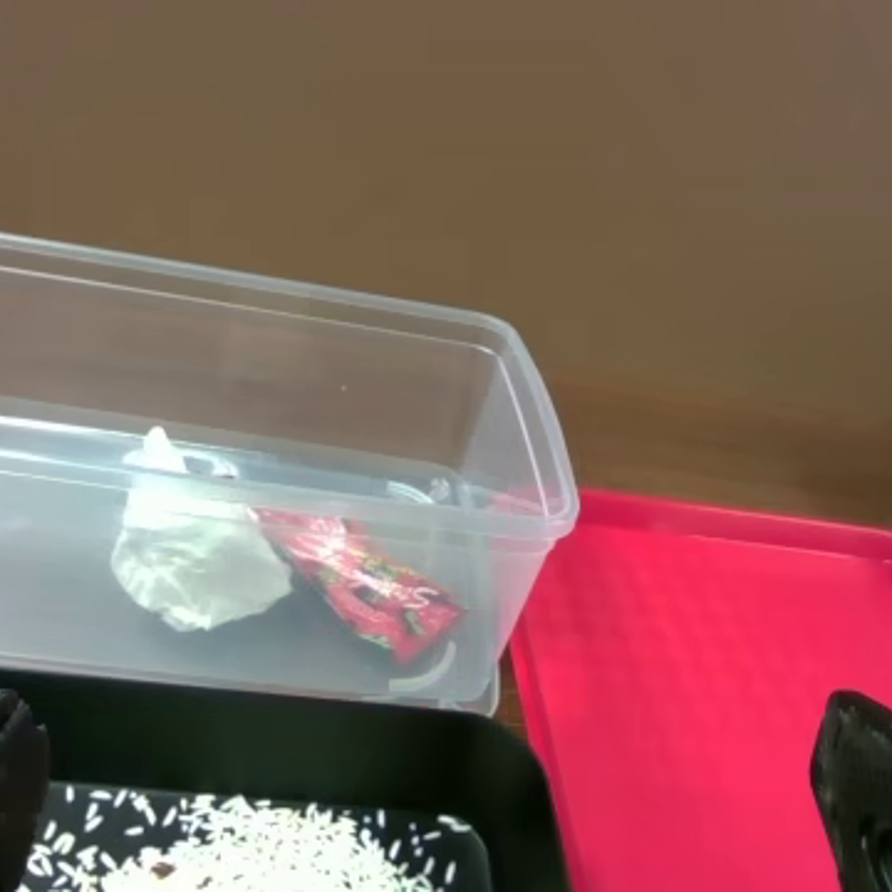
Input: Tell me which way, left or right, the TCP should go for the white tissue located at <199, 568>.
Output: I'm going with left.
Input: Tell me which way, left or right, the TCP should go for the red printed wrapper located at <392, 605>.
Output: I'm going with left.
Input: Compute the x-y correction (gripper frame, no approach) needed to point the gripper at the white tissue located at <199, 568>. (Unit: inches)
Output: It's 3.0in left and 3.2in down in the gripper's frame.
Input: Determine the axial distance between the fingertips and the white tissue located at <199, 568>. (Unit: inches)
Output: I'd say 6.0in.
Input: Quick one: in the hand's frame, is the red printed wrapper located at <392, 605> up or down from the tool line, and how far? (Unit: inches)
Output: It's 3.9in down.
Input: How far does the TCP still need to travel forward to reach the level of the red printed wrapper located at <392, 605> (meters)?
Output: 0.156m along the approach axis.
